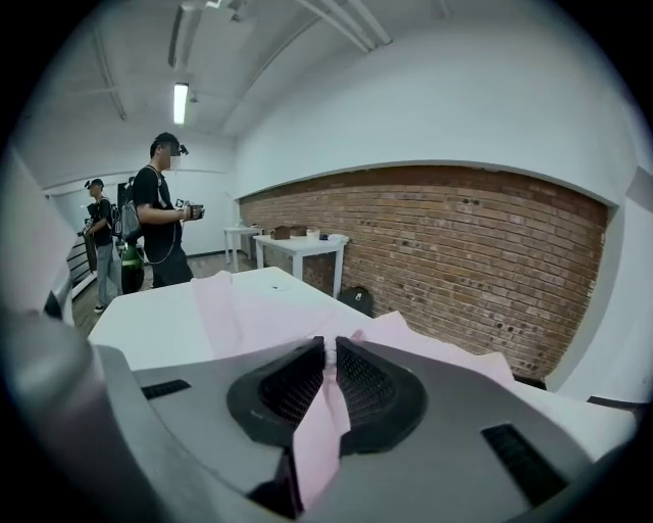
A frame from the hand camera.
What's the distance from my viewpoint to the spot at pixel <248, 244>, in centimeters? approx. 328.4 cm
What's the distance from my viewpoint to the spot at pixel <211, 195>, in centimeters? approx. 302.7 cm
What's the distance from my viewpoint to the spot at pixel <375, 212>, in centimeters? approx. 123.4 cm
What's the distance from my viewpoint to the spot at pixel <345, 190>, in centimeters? approx. 139.2 cm
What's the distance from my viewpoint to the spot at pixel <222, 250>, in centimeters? approx. 359.7 cm
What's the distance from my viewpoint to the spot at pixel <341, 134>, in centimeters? approx. 115.3 cm
